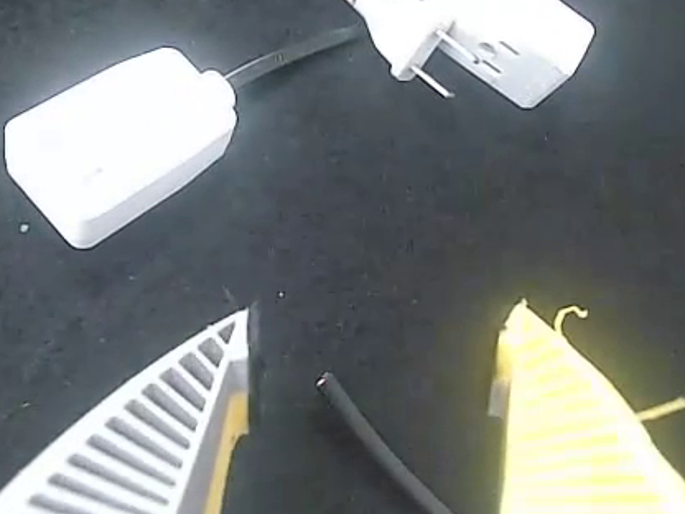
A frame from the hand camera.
Between the socket and the loose plug, the one that comes first in depth is the socket.
End to end, the socket spans about 2 inches.
